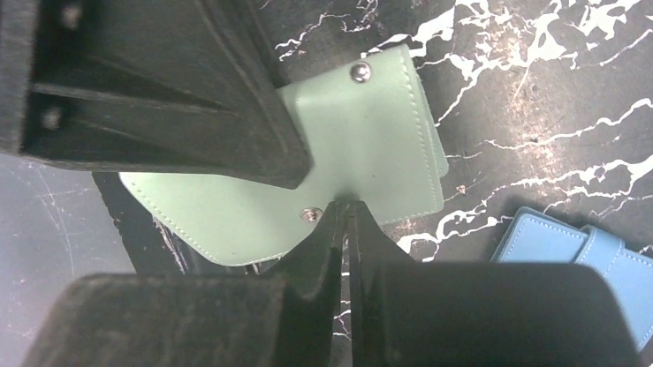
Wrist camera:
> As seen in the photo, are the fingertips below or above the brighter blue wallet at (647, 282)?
Above.
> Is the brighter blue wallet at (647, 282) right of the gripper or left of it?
Right.
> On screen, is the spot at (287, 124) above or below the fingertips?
Above.
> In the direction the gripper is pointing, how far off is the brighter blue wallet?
0.9 centimeters.
